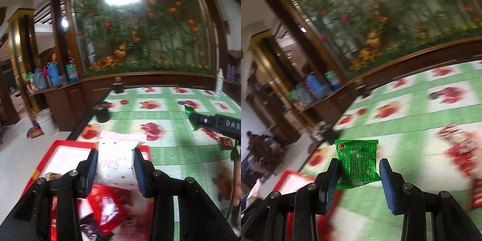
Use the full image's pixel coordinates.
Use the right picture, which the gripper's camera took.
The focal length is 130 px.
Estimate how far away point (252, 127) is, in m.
3.779
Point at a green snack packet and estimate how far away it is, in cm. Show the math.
Position in the image: (358, 162)
Opposite edges: (357, 139), (358, 187)
Span in pixels = √((358 - 357)² + (187 - 139)²) = 48 px
Real span ≈ 4.8 cm
Distance = focal length × real span / span in pixels = 130 × 4.8 / 48 = 13.0 cm
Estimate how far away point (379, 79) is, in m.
1.229
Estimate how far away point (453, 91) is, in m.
0.274
